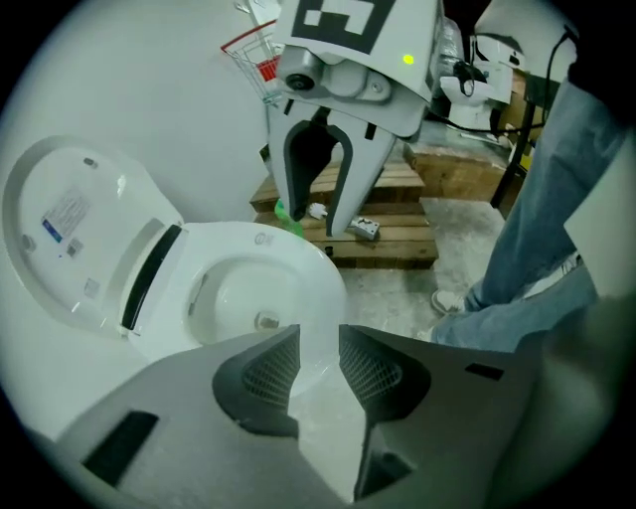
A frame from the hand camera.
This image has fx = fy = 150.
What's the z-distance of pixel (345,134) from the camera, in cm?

Pixel (345,134) sits about 8.3 cm away.

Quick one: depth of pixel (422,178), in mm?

Depth: 735 mm.

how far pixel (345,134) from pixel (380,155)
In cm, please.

Straight line: 2.7 cm.

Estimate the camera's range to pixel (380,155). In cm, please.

Roughly 7.9 cm from the viewpoint.

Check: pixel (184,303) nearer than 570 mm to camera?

yes

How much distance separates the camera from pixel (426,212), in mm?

763 mm or so.

